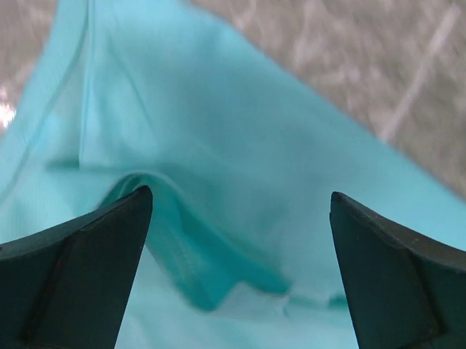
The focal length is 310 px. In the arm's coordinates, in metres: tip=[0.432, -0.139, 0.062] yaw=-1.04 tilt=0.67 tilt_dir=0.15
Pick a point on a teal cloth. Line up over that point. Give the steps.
Teal cloth: at (148, 93)
Where the gripper would land: (221, 169)
Gap right in the image ≈ -0.040 m
Gap up in the image ≈ 0.047 m
Image right, in the arm's axes = (cos(yaw), sin(yaw)) = (cos(-1.04), sin(-1.04)) = (0.506, -0.862)
Image up, in the arm's axes = (-sin(yaw), cos(yaw)) = (0.862, 0.506)
Move = gap right × image right + gap up × image up = -0.040 × (0.506, -0.862) + 0.047 × (0.862, 0.506) = (0.020, 0.058) m
New position = tip + move = (0.432, -0.139) + (0.020, 0.058) = (0.452, -0.081) m
Distance to move = √(0.020² + 0.058²) = 0.061 m
Lined up to begin with (within 0.02 m)? 0.061 ≥ 0.02, so no
